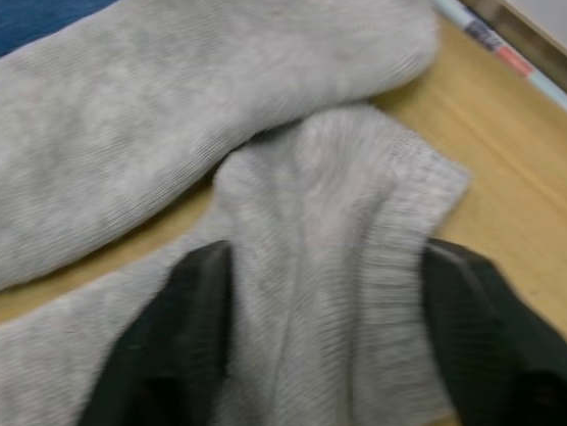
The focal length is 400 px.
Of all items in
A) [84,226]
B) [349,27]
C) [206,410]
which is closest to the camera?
[206,410]

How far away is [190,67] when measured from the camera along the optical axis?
5.32 inches

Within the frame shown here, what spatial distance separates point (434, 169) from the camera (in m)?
0.108

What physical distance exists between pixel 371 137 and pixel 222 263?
0.189 feet

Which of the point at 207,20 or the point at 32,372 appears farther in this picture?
the point at 207,20

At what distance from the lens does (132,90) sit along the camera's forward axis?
0.420 ft

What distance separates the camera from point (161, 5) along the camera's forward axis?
144 millimetres

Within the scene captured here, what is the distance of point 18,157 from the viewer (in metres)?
0.111

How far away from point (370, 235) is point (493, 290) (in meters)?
0.032

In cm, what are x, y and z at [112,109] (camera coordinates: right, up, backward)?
(-5.3, 3.2, -12.3)

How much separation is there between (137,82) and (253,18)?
0.052m

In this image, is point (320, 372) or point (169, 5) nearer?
point (320, 372)

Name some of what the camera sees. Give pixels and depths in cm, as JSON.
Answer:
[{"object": "socks", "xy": [298, 170], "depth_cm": 11.3}, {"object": "light grey knit ankle sock", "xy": [318, 303], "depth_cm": 9.2}]

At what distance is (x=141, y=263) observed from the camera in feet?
0.332

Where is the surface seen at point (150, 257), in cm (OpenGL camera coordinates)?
(-3.4, -1.2, -10.3)

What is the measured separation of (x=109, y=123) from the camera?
12.1 cm

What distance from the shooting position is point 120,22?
13.8 centimetres

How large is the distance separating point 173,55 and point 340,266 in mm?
94
